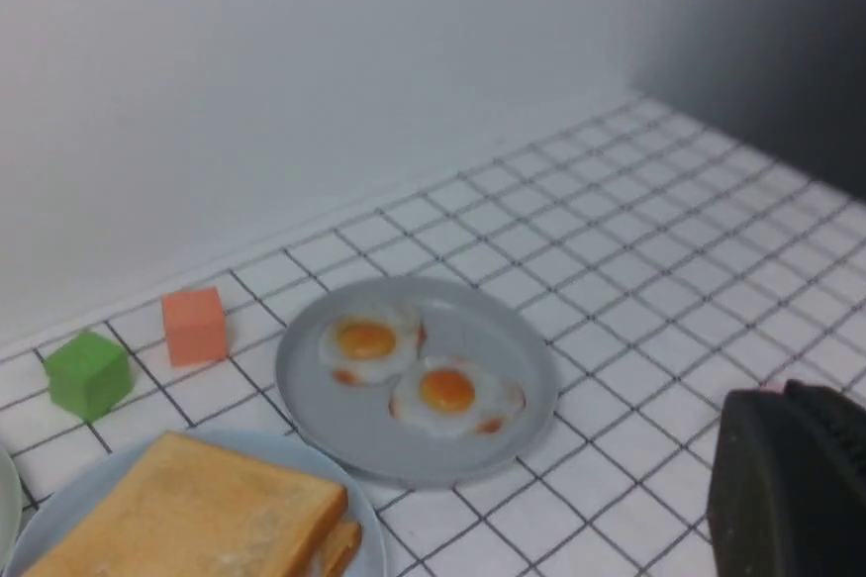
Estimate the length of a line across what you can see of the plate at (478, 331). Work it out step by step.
Physical span ≈ 18.6 cm
Edge pixels: (279, 346), (551, 414)
Apparent span = √((551 - 279)² + (414 - 346)²) = 280 px
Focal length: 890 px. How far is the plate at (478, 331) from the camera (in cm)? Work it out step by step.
Depth = focal length × physical span / apparent span = 890 × 18.6 / 280 = 59.1 cm
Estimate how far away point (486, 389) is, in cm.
59.6
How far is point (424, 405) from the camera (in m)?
0.578
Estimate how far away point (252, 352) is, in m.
0.612
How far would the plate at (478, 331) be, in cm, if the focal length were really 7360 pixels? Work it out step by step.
Depth = focal length × physical span / apparent span = 7360 × 18.6 / 280 = 488.9 cm
